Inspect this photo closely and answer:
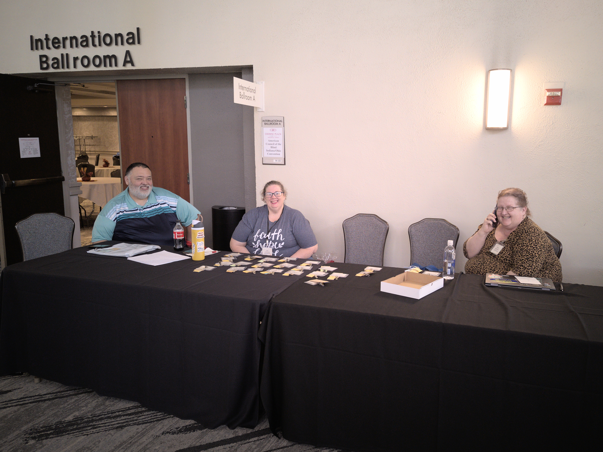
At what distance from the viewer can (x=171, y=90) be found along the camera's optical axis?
4992 millimetres

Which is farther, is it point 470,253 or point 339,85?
point 339,85

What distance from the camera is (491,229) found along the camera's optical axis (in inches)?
115

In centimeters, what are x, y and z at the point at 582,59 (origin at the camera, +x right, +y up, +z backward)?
(223, 132, -336)

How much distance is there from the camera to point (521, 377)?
168 cm

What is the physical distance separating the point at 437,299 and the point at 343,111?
251 cm

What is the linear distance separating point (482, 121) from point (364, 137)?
3.42ft

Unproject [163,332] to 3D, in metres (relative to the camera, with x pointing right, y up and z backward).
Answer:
(-0.75, -0.58, -2.30)

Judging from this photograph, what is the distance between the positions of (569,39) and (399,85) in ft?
4.42

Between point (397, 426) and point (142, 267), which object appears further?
point (142, 267)

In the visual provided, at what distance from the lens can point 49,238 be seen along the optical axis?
388 centimetres

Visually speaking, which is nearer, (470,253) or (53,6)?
(470,253)

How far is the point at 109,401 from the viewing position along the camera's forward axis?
8.46 ft

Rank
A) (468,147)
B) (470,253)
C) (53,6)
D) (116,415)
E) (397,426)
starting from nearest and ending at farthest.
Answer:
(397,426)
(116,415)
(470,253)
(468,147)
(53,6)

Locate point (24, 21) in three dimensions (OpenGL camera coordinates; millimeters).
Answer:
(-3124, 2306, -4793)

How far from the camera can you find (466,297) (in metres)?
2.10

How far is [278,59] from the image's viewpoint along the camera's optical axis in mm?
4203

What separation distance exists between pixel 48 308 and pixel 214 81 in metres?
3.21

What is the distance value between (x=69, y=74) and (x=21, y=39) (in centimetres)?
61

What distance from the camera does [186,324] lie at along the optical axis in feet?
7.38

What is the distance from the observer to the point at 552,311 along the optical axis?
1903 millimetres

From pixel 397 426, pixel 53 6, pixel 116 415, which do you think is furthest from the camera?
pixel 53 6

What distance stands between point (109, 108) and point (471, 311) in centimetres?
1487
